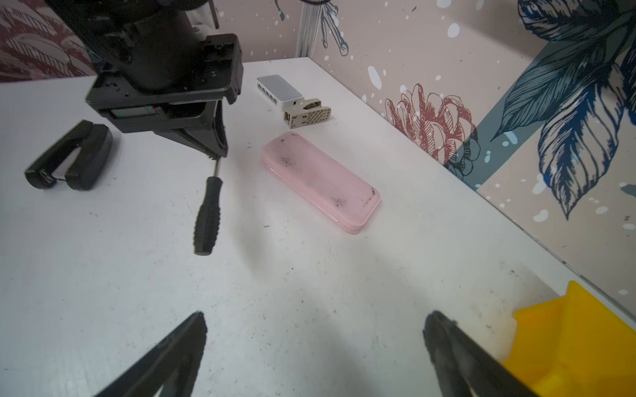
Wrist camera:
[request] the depth at the bin seen at 568,336?
(A) 23.1 centimeters
(B) 14.4 centimeters
[reply] (A) 23.1 centimeters
[request] Range to the screwdriver seen at 206,217?
(A) 36.2 centimeters
(B) 11.6 centimeters
(C) 6.6 centimeters
(D) 20.5 centimeters
[reply] (D) 20.5 centimeters
[request] What's the distance from my viewpoint to point 238,185?
(A) 71.3 centimeters
(B) 34.7 centimeters
[reply] (B) 34.7 centimeters
[request] Work out how far point 468,54 is from the camera's viewpoint.
(A) 24.9 centimeters
(B) 45.1 centimeters
(C) 81.7 centimeters
(D) 148.1 centimeters
[reply] (B) 45.1 centimeters
[request] From the camera, how far is point 282,239?
(A) 61.5 centimeters
(B) 122.6 centimeters
(C) 30.9 centimeters
[reply] (C) 30.9 centimeters
[request] Point 306,264 is how far from the camera?
(A) 8.7 centimeters
(B) 29.5 centimeters
(C) 4.8 centimeters
(D) 16.1 centimeters
[reply] (B) 29.5 centimeters
